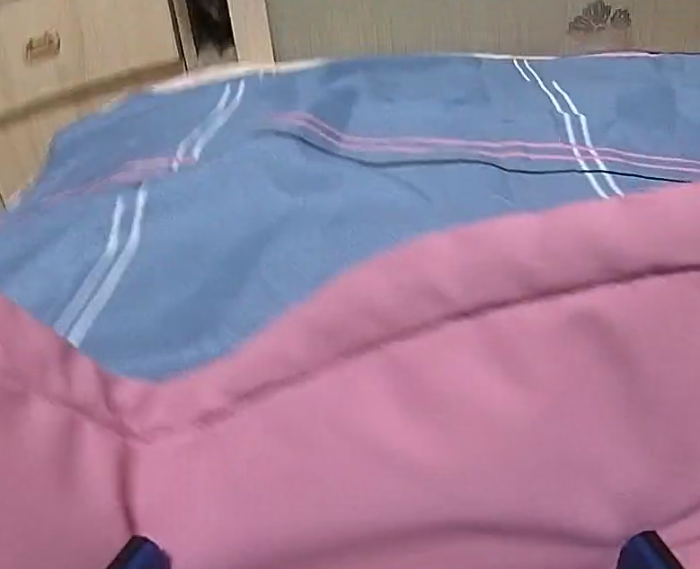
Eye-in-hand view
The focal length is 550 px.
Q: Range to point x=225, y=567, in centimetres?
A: I'd estimate 10.9 centimetres.
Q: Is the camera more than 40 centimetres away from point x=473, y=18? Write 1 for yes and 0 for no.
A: 1
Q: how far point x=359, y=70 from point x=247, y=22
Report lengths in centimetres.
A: Roughly 26.8 centimetres in a straight line.
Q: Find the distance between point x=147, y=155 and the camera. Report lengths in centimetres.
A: Maybe 40.9 centimetres.
